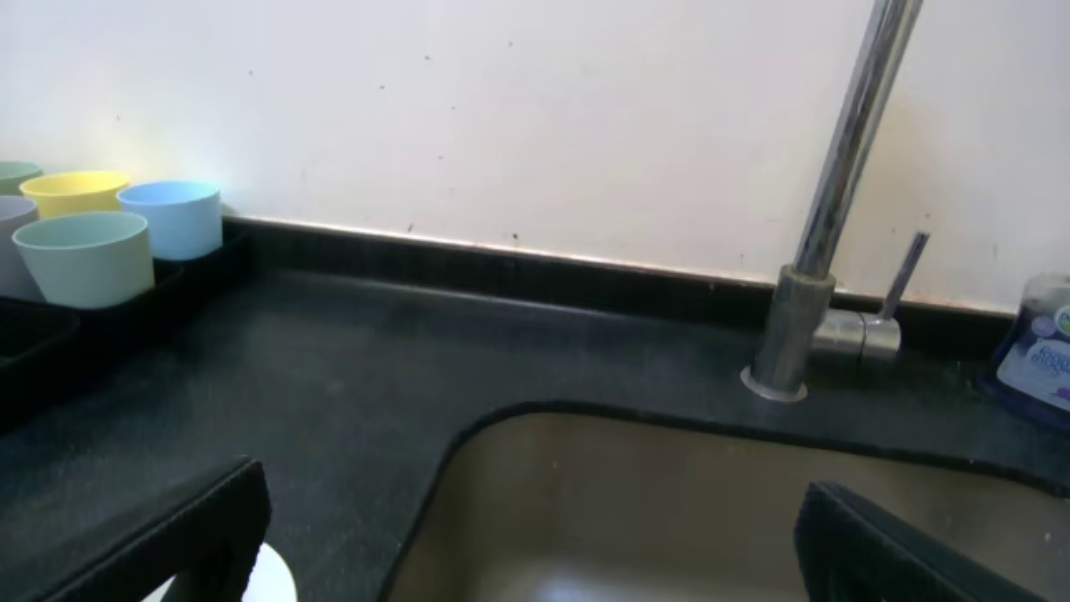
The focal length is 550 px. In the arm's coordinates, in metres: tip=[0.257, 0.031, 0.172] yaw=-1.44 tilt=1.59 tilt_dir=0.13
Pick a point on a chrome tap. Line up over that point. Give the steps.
Chrome tap: at (836, 201)
Where the gripper would land: below the image
Gap right in the image ~ 0.187 m
Gap up in the image ~ 0.265 m
Image right, in the arm's axes = (cos(yaw), sin(yaw)) = (cos(-1.44), sin(-1.44)) = (0.130, -0.991)
Image up, in the arm's axes = (-sin(yaw), cos(yaw)) = (0.991, 0.130)
Move = gap right * image right + gap up * image up = 0.187 * (0.130, -0.991) + 0.265 * (0.991, 0.130) = (0.287, -0.151) m
Goal = tip + move = (0.257, 0.031) + (0.287, -0.151) = (0.544, -0.120) m
Length of the move = sqrt(0.287**2 + (-0.151)**2) = 0.324 m
Lined up before the move (within 0.02 m)? 0.324 >= 0.02, so no
